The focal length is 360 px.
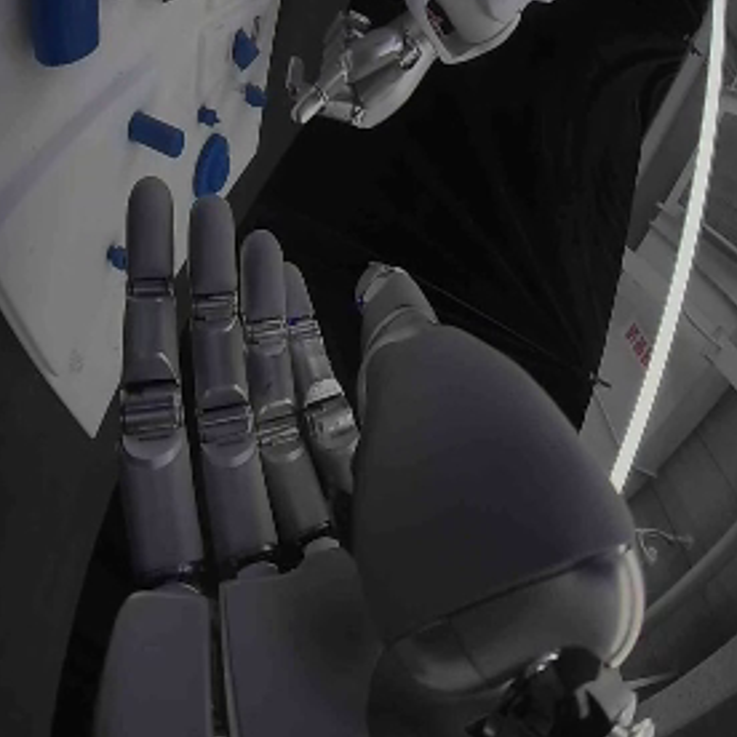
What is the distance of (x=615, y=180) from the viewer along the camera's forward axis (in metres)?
0.995

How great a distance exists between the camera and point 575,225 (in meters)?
1.038

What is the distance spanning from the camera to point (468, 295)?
1067mm

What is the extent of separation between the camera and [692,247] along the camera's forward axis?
45.97 inches

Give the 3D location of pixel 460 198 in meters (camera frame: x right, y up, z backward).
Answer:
(0.267, 0.396, -0.984)

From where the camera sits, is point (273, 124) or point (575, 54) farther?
point (575, 54)

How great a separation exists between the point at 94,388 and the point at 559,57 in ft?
4.143

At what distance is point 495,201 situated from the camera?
99.1cm

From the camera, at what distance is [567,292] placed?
1120mm

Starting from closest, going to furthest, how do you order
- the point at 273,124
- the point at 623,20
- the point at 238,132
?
1. the point at 238,132
2. the point at 273,124
3. the point at 623,20

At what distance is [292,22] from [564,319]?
112.2cm

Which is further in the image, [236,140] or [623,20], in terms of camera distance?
[623,20]

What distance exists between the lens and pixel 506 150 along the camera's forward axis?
3.073 feet

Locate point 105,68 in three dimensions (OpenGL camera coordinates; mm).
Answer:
(-149, 126, -141)

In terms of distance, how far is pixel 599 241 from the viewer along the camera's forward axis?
1.069 m

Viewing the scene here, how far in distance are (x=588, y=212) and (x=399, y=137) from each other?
2.231 feet

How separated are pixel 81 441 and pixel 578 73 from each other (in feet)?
4.410

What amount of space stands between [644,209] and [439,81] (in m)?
2.423

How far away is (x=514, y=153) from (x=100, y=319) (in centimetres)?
106.8

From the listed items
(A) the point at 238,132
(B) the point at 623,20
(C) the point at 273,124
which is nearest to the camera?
(A) the point at 238,132

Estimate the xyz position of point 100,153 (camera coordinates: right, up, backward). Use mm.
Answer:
(-156, 93, -160)

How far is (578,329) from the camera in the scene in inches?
45.49

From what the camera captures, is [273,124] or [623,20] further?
[623,20]
